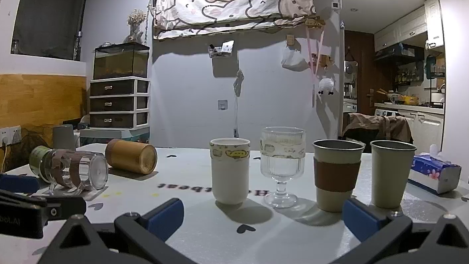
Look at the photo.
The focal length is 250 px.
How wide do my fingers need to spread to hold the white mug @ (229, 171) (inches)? To fit around the white mug @ (229, 171), the fingers should spread 2.3 in.
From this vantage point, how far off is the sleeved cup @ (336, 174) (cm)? The sleeved cup @ (336, 174) has a depth from the camera of 35.1 cm.
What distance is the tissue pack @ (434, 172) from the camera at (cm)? Along the camera's viewing axis, the tissue pack @ (434, 172) is 40.2 cm out.
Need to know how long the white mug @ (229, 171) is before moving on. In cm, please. The actual length of the white mug @ (229, 171) is close to 11.1 cm.
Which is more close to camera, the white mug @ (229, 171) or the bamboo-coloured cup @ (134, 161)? Between the white mug @ (229, 171) and the bamboo-coloured cup @ (134, 161), the one more in the foreground is the white mug.
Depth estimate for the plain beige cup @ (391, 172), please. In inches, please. In this image, the depth of the plain beige cup @ (391, 172) is roughly 13.9 in.
